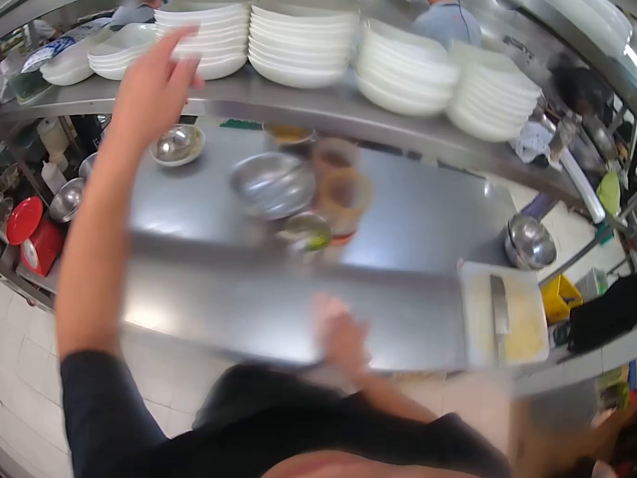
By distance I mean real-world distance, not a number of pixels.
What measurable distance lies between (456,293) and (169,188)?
97.3cm

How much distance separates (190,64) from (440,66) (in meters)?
0.33

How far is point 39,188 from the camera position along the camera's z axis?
22.72 inches

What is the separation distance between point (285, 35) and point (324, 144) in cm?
55.3

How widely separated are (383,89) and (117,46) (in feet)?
1.55

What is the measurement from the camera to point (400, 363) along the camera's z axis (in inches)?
25.60

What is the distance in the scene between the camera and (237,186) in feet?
2.61

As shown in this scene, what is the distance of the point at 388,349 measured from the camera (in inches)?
26.61

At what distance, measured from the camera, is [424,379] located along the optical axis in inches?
46.51

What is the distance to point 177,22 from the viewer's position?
0.834 feet

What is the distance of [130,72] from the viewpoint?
0.18 metres

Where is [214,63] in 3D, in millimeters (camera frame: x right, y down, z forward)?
(-138, -238, 314)

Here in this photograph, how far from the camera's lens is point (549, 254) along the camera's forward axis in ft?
2.63

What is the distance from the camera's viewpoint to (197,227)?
78.3 cm

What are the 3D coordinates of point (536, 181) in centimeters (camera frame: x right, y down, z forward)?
(46.9, -11.4, 46.4)

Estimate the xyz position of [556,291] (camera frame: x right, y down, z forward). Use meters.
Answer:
(1.809, 0.414, 1.553)
